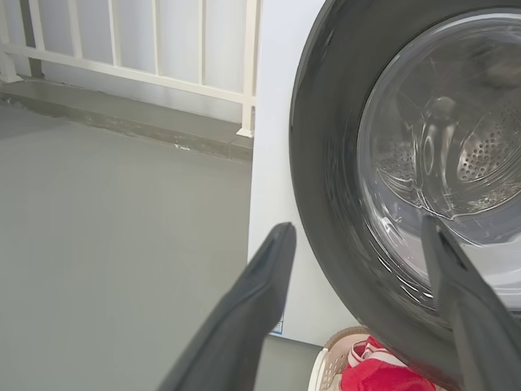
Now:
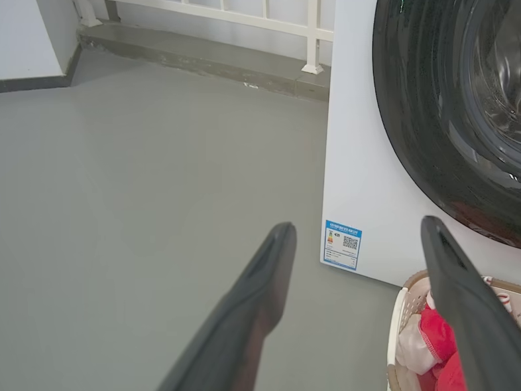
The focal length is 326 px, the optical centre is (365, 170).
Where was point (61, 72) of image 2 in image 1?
out of view
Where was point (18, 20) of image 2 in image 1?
out of view
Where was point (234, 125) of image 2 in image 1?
[161, 188]
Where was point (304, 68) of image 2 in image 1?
[239, 132]
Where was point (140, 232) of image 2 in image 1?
[45, 308]
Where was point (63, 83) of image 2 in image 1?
out of view
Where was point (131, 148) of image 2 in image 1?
[42, 215]
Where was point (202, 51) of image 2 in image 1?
[132, 112]
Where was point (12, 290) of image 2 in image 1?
out of view
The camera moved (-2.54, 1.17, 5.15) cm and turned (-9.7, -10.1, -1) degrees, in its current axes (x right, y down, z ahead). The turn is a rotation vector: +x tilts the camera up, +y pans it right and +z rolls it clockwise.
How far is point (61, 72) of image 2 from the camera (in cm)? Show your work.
In image 1: out of view, so can't triangulate
Estimated depth ≈ 98.0 cm
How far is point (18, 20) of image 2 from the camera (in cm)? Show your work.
In image 1: out of view, so can't triangulate
Estimated depth ≈ 89.5 cm
